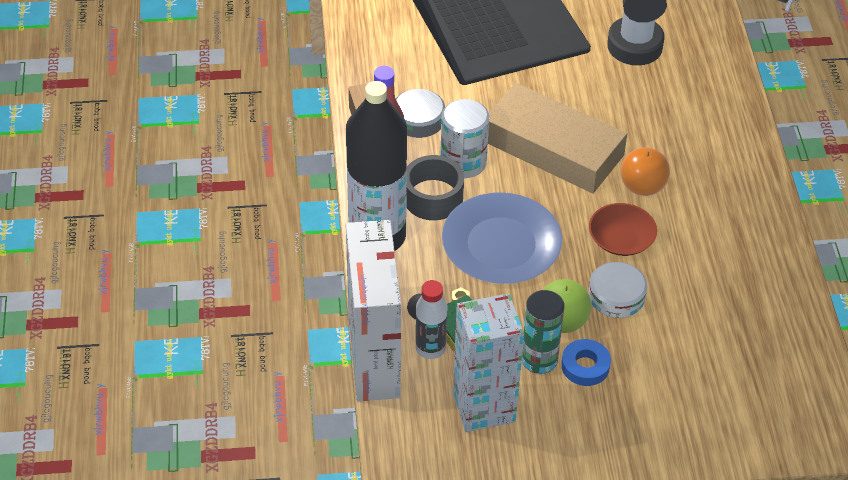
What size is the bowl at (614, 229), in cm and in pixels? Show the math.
Actual size ≈ 10.2 cm
Edge pixels: (589, 229), (656, 229)
Size in the image = 656 - 589 = 67 px
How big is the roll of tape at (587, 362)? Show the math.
Actual size ≈ 7.0 cm
Edge pixels: (561, 362), (610, 362)
Size in the image = 610 - 561 = 49 px
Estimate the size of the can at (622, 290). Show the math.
Actual size ≈ 8.5 cm
Edge pixels: (588, 290), (646, 290)
Size in the image = 646 - 588 = 58 px
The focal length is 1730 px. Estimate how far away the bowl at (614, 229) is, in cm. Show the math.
Distance from the camera = focal length * actual size / size in the image = 1730 * 10.2 / 67 = 263.4 cm
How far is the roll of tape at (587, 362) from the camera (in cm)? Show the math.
Distance from the camera = focal length * actual size / size in the image = 1730 * 7.0 / 49 = 247.1 cm
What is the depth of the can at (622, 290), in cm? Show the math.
Distance from the camera = focal length * actual size / size in the image = 1730 * 8.5 / 58 = 253.5 cm
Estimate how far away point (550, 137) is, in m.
2.723
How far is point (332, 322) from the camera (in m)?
3.339
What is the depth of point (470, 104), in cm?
268.6
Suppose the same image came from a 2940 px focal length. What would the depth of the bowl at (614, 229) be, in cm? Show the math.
Distance from the camera = focal length * actual size / size in the image = 2940 * 10.2 / 67 = 447.6 cm
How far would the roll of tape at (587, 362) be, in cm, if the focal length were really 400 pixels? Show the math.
Distance from the camera = focal length * actual size / size in the image = 400 * 7.0 / 49 = 57.1 cm
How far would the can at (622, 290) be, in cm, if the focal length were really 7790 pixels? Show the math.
Distance from the camera = focal length * actual size / size in the image = 7790 * 8.5 / 58 = 1141.6 cm
